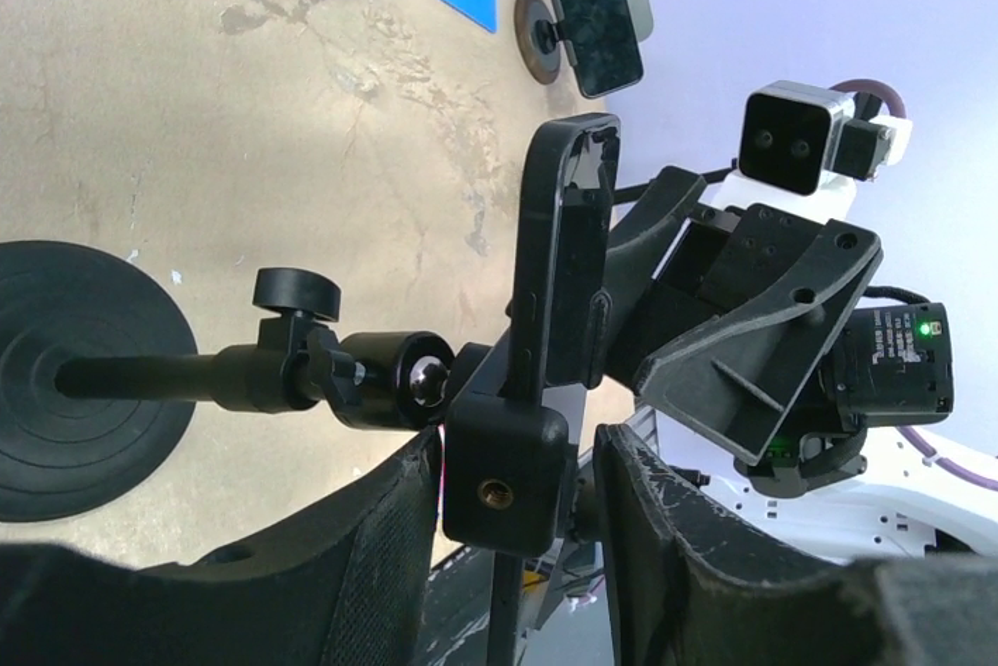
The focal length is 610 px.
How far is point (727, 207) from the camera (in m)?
0.288
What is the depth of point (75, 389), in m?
0.232
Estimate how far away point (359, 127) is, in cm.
41.3
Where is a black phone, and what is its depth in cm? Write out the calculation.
Location: (613, 49)
Edges: (564, 47), (634, 29)
Apparent size = sqrt((634 - 564)**2 + (47 - 29)**2) = 72 px
Actual size ~ 7.2 cm
Distance = focal length * actual size / apparent size = 610 * 7.2 / 72 = 61.0 cm
